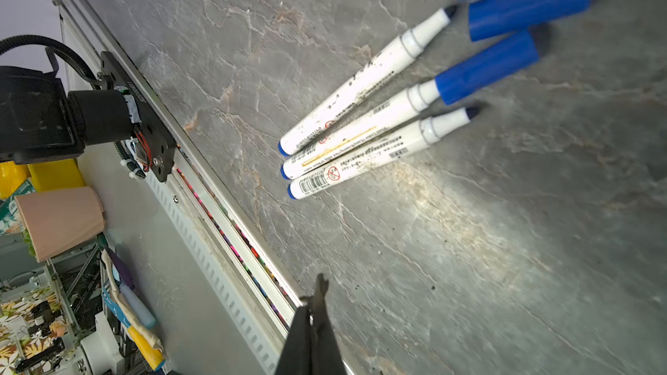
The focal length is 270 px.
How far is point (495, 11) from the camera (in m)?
0.100
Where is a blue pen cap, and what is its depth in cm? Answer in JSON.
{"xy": [533, 4], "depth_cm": 9.3}
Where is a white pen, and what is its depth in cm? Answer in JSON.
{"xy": [404, 49], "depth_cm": 12.3}
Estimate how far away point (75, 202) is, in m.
0.570
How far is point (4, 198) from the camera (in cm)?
61.4
